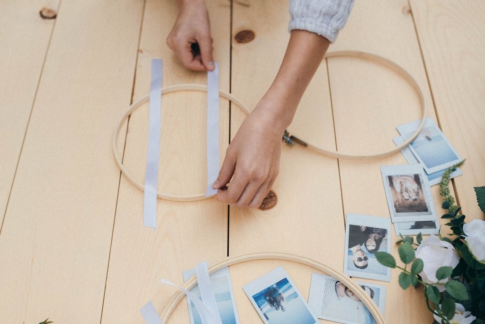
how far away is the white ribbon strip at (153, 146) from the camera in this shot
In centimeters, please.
76.1 cm

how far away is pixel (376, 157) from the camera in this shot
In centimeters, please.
75.2 cm

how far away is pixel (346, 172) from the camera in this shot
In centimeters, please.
74.5 cm

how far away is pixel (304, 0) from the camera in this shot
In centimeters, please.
66.8 cm

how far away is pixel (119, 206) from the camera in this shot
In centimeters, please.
72.6 cm

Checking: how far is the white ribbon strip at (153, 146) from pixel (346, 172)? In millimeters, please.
236 mm

